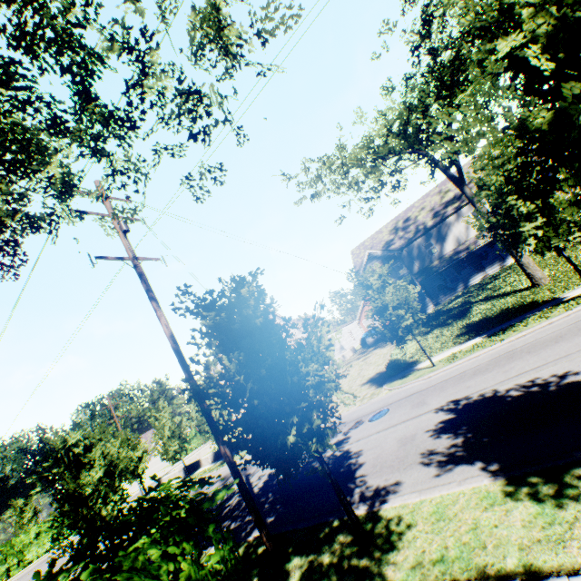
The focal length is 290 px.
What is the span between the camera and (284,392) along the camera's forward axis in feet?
20.3

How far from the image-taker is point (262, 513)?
1023 centimetres

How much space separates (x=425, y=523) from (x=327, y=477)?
6.49ft

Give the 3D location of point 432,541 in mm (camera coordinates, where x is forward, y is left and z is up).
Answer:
(4922, -2407, -4253)

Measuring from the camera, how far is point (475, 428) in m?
7.64

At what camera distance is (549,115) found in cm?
316

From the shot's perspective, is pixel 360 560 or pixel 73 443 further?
pixel 73 443

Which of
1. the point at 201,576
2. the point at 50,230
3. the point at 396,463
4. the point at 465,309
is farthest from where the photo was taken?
the point at 465,309

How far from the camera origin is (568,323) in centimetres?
1062

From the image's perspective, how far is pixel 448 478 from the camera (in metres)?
6.38

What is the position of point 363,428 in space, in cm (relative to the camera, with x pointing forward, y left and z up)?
(1243, -313, -592)

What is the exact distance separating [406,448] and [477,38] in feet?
31.2

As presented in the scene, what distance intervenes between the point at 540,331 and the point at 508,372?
3405 millimetres

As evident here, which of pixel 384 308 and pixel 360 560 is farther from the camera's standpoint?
pixel 384 308

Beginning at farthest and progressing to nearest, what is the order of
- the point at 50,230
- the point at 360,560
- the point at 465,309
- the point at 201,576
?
the point at 465,309, the point at 50,230, the point at 360,560, the point at 201,576

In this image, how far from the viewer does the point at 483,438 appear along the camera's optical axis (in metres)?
7.04

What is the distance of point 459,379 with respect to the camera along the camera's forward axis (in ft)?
37.7

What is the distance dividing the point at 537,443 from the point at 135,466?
35.2 metres

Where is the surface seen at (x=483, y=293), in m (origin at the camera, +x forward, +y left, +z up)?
(22.16, -14.71, -0.24)

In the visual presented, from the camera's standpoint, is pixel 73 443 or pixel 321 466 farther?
pixel 73 443

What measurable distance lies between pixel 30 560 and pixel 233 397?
159 ft

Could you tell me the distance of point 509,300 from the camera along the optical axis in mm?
17766

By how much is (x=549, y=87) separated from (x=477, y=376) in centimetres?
965
